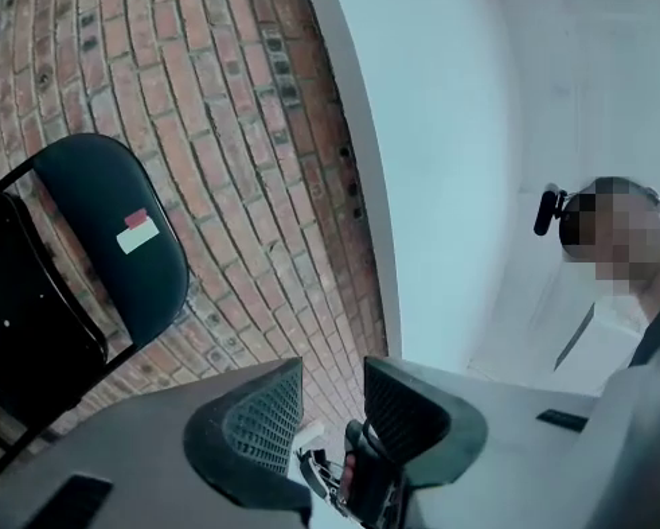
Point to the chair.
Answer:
(39, 281)

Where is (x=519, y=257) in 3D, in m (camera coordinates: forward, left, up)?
(1.488, -1.777, 0.049)

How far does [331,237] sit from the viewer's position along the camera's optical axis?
593 mm

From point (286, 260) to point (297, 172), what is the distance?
22.8 cm

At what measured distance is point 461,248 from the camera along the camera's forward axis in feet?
2.71

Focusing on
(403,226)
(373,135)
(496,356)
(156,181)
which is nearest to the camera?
(156,181)

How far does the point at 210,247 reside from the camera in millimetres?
417

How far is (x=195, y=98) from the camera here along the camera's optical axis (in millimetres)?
294

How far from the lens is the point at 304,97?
0.41 m

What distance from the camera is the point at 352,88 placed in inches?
14.35

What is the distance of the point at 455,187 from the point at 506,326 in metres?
2.26

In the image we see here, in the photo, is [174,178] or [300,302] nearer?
[174,178]

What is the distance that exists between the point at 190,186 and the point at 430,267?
0.77 meters

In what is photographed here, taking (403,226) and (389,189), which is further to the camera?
(403,226)

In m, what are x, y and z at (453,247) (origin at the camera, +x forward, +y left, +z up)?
(0.769, -0.518, 0.071)

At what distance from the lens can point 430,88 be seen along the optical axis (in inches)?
16.81

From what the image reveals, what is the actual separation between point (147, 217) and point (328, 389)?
920 mm

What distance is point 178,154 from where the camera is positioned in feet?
1.05
